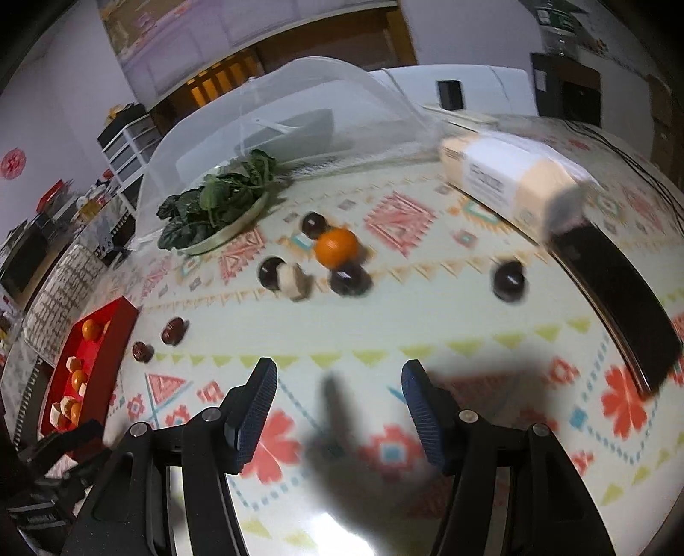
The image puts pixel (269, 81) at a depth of 35.3 cm.
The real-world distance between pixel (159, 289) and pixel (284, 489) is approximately 32.5 cm.
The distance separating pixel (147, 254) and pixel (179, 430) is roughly 51.8 cm.
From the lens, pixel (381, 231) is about 24.5 cm away.
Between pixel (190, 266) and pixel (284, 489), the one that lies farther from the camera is pixel (190, 266).
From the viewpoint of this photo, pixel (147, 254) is 43.5 cm away.
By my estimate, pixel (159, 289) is 31.8 cm from the camera.
